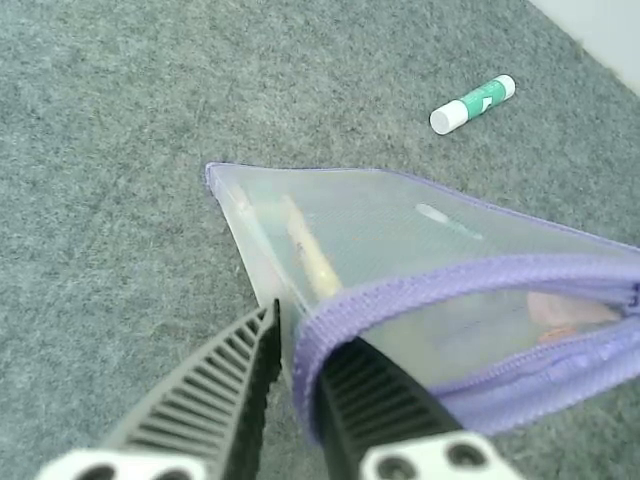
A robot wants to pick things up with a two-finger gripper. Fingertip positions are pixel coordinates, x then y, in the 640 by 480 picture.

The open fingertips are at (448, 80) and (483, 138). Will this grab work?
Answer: Yes

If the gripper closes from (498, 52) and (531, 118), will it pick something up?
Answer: No

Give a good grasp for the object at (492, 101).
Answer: [[461, 84], [485, 126]]

